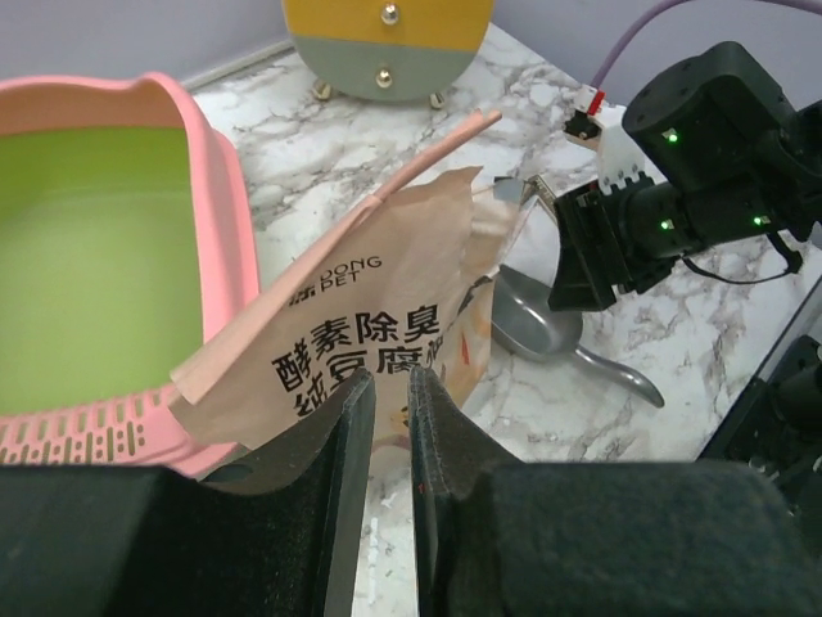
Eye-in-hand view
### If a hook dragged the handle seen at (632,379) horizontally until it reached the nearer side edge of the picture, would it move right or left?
right

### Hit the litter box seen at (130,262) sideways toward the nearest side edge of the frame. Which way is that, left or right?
left

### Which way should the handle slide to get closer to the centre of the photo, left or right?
left

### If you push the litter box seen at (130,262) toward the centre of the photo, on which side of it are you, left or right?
left

